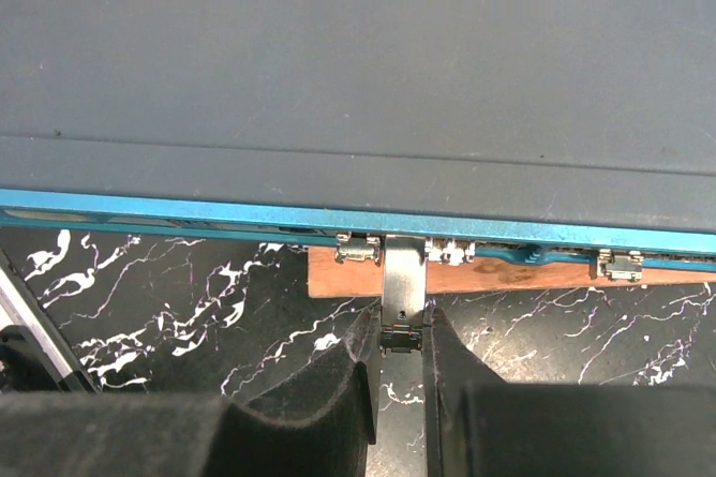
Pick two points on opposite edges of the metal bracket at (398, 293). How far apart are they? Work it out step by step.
Physical size ≈ 1.3 cm
Endpoints: (383, 292), (425, 295)
Apparent size = sqrt((425 - 383)^2 + (295 - 292)^2) = 42 px
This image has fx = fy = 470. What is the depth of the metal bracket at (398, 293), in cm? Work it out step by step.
Distance = focal length * physical size / apparent size = 470 * 1.3 / 42 = 14.5 cm
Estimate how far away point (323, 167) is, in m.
0.12
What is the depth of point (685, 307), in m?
0.43
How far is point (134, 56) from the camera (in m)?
0.13
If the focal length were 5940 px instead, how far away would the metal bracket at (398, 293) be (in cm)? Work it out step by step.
Distance = focal length * physical size / apparent size = 5940 * 1.3 / 42 = 183.9 cm
